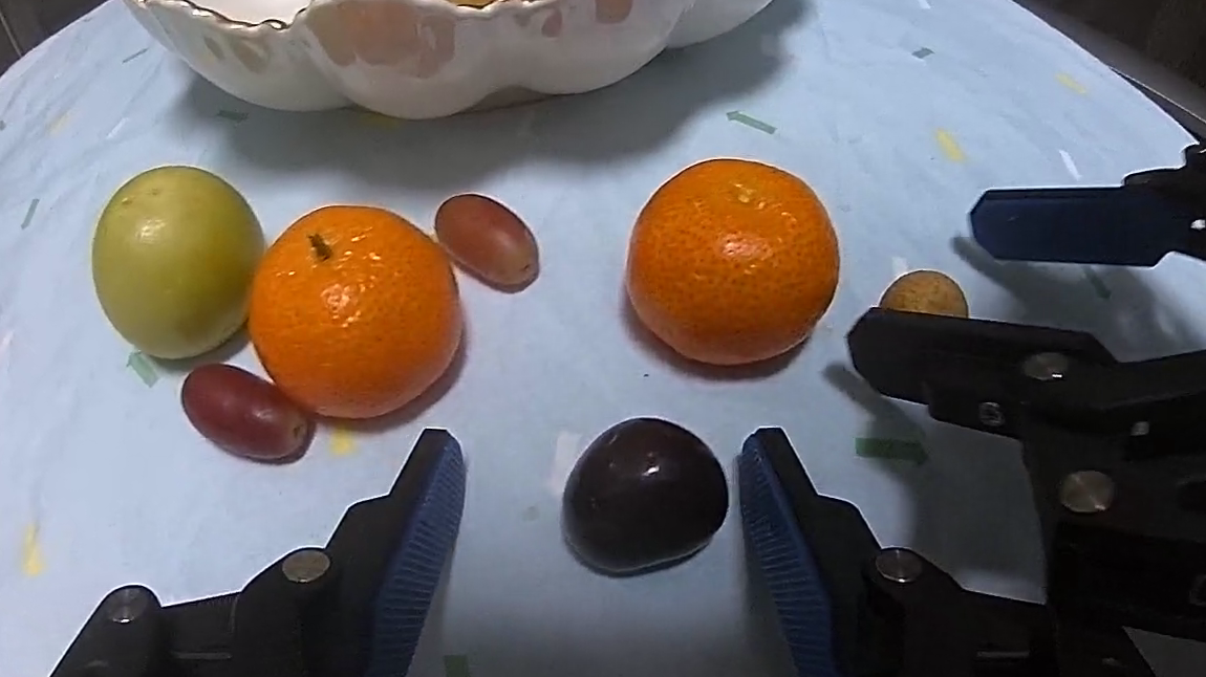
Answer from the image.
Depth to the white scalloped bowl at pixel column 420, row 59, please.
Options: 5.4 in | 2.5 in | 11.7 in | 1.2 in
5.4 in
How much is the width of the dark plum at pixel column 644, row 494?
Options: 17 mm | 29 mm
29 mm
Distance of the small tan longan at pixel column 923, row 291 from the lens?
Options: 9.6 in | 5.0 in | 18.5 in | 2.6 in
5.0 in
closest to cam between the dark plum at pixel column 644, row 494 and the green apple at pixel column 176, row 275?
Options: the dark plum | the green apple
the dark plum
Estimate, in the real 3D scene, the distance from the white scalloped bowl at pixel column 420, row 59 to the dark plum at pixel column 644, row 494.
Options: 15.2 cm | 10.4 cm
10.4 cm
